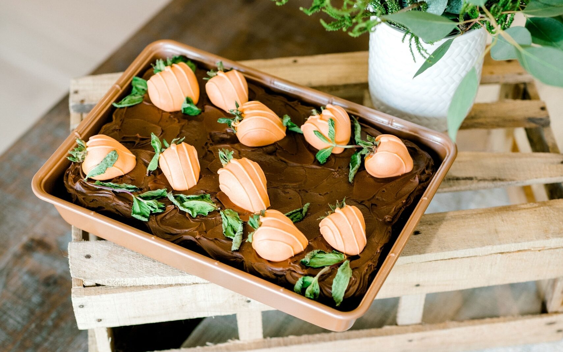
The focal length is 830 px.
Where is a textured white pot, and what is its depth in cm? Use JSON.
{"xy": [425, 85], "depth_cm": 75.6}
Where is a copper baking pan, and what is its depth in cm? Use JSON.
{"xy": [200, 259], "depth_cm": 66.5}
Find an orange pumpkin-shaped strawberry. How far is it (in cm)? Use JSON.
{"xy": [243, 182], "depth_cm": 68.6}
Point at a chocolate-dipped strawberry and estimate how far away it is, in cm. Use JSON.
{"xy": [258, 124], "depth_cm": 73.2}
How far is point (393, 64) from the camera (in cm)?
75.3
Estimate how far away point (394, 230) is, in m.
0.694
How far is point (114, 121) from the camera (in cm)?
75.9
